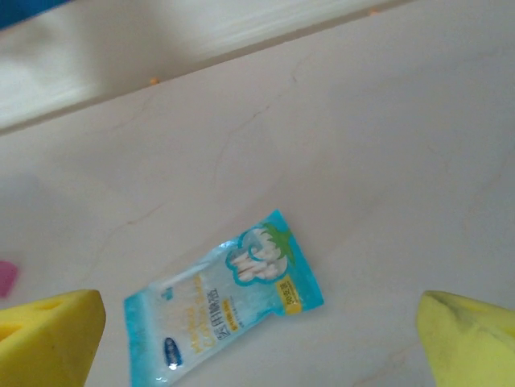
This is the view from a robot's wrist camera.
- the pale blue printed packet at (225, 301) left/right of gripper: left
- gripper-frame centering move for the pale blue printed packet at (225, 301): 2.6 cm left / 11.5 cm down
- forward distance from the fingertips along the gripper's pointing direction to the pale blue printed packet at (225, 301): 11.4 cm
